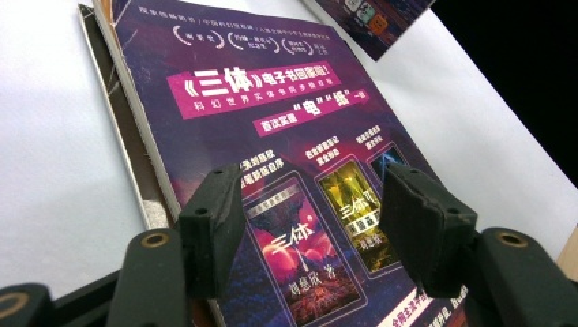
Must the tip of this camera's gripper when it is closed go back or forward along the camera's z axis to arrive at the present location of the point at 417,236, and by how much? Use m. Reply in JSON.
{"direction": "back", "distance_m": 0.034}

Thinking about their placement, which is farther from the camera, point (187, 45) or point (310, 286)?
point (187, 45)

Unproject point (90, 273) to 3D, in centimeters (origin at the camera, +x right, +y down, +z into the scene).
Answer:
(-6.6, 3.7, 9.8)

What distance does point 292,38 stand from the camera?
0.213 meters

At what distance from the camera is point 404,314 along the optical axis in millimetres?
138

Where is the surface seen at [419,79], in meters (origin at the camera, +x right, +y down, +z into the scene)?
(0.147, -0.093, 0.329)

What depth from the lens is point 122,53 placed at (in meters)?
0.127

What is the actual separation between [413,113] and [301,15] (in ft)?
0.449

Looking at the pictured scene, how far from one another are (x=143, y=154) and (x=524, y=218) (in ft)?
1.108

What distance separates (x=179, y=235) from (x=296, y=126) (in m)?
0.111

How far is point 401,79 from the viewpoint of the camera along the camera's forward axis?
30.3 cm

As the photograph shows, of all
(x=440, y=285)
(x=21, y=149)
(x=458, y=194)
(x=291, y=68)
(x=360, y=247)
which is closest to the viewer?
(x=440, y=285)

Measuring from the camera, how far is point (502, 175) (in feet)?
1.027

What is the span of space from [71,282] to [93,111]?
0.228 ft

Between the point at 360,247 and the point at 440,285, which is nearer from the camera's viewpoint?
the point at 440,285

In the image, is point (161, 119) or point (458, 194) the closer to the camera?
point (161, 119)

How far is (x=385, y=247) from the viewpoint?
0.506 feet

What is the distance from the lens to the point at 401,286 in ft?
0.479

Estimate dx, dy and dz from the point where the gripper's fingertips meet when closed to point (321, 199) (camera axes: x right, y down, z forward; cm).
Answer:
(0.6, 1.2, 3.7)

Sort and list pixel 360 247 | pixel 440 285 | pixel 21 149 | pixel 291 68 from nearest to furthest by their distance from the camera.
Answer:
pixel 440 285 < pixel 21 149 < pixel 360 247 < pixel 291 68

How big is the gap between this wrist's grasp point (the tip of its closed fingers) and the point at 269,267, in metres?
0.040

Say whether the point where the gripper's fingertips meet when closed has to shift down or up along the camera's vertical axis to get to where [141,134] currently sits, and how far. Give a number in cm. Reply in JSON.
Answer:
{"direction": "up", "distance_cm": 1.9}

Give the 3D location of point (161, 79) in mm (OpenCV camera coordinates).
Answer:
(-57, -37, 132)

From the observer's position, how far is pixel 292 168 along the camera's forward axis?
150 millimetres

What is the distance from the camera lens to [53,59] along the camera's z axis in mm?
127

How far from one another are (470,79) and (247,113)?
0.421 m

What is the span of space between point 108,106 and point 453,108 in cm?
34.3
